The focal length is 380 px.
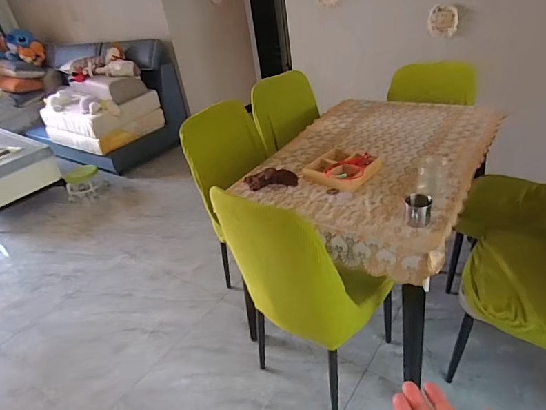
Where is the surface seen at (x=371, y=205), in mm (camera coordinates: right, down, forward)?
(315, 1, 1224)

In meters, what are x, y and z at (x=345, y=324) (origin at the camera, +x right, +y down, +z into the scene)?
(0.237, 0.393, 1.263)

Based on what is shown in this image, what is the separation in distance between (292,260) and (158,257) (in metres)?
1.543

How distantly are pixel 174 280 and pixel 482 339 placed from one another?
5.080ft

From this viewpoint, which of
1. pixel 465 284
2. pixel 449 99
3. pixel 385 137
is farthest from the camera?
pixel 449 99

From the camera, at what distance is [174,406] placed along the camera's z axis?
153.5 cm

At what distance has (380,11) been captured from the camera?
98.23 inches

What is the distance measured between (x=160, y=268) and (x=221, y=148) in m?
0.930

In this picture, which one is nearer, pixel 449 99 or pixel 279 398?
pixel 279 398

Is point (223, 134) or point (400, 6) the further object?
point (400, 6)

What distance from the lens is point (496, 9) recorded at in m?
2.146

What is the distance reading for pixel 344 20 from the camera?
2.621 meters

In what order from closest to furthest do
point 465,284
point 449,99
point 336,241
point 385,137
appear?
point 336,241
point 465,284
point 385,137
point 449,99

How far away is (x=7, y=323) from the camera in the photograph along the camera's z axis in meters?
2.077

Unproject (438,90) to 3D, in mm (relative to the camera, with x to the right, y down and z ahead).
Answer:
(812, -559, 1882)

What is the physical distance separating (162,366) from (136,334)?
29.2 centimetres

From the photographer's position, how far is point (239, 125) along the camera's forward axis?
1822mm

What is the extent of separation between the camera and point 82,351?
187.3 cm

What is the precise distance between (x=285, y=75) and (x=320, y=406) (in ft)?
5.297

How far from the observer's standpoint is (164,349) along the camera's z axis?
5.825ft

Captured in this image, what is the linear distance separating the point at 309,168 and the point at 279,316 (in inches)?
21.82

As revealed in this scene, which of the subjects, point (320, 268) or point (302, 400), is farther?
point (302, 400)

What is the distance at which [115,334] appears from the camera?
1.925 m
